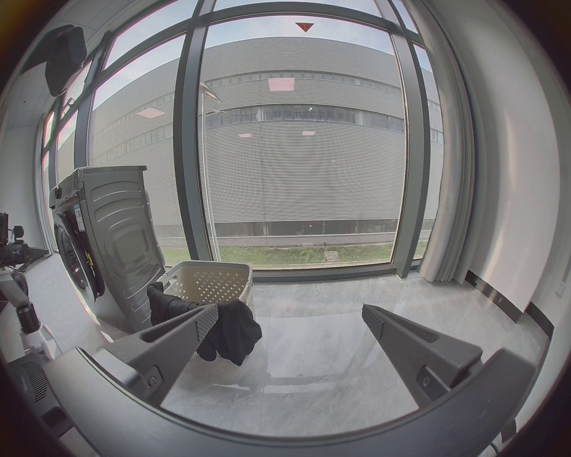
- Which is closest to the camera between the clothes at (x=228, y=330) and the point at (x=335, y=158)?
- The clothes at (x=228, y=330) is nearer the lens.
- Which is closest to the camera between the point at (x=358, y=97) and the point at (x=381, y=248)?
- The point at (x=358, y=97) is nearer the lens.
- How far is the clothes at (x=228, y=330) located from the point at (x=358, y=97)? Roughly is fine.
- The distance is about 133 centimetres.
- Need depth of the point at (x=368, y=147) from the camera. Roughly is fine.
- Roughly 85 centimetres from the viewpoint.
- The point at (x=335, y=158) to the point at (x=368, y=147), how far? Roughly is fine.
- That's roughly 24 centimetres.
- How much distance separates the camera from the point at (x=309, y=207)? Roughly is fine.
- The camera is 97 centimetres from the point at (x=309, y=207).
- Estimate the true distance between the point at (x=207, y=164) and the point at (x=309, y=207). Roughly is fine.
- They're about 71 centimetres apart.
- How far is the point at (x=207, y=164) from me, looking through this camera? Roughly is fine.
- It's about 88 centimetres away.
